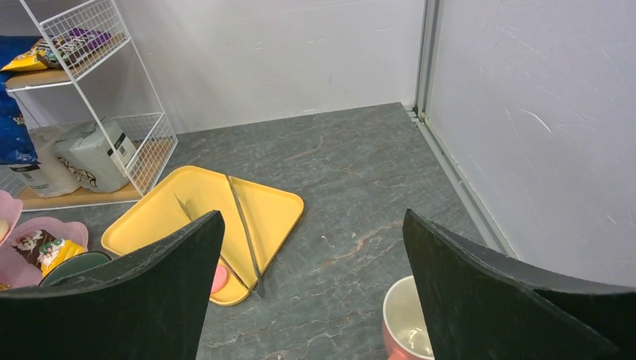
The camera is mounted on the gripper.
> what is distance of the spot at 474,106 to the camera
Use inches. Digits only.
22.1
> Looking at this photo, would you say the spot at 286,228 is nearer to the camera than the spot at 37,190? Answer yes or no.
Yes
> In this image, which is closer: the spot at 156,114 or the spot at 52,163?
spot at 52,163
